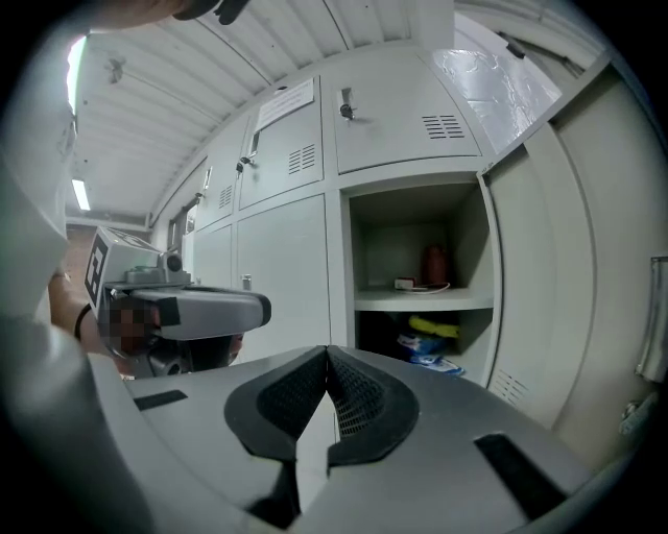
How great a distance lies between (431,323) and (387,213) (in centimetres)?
38.0

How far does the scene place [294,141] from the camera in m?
0.322

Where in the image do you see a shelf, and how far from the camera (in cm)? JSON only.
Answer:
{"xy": [424, 300], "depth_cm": 26.3}

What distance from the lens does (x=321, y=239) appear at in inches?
11.27

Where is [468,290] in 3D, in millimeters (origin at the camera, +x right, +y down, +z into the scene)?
(358, 64, 342)

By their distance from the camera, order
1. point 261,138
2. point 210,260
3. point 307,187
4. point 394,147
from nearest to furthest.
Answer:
point 394,147 → point 307,187 → point 261,138 → point 210,260

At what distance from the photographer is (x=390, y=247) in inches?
24.01

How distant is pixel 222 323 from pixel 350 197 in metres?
0.287

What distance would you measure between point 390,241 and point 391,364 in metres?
0.587

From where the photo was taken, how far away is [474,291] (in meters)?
0.321

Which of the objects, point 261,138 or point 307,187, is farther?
point 261,138

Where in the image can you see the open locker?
(418, 274)

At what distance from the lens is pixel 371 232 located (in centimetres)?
64.2

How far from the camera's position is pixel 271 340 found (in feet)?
1.086

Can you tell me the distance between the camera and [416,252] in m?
0.568

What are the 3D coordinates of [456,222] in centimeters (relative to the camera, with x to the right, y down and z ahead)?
(38.5, -13.7, 41.0)

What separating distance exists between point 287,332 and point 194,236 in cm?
56.0

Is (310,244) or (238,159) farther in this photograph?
(238,159)

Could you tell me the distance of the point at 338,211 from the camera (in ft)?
0.902
